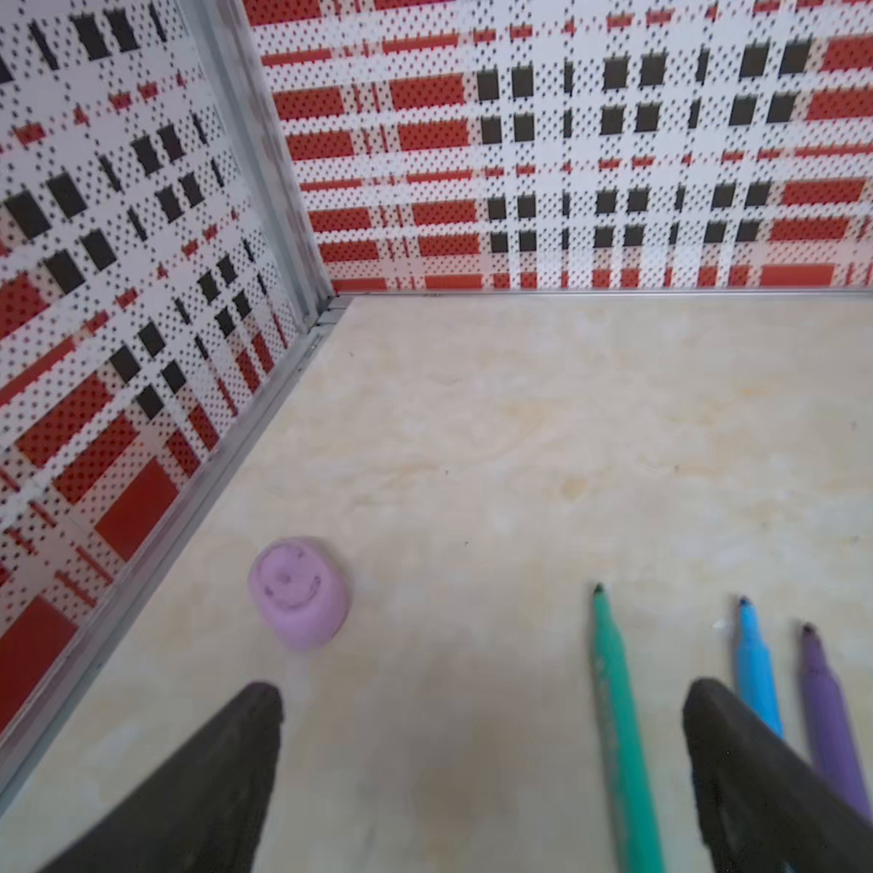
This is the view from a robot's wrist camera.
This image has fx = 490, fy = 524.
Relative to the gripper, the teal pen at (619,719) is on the right.
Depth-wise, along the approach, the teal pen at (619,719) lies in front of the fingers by 3.0 inches.
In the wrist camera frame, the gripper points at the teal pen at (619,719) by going down.
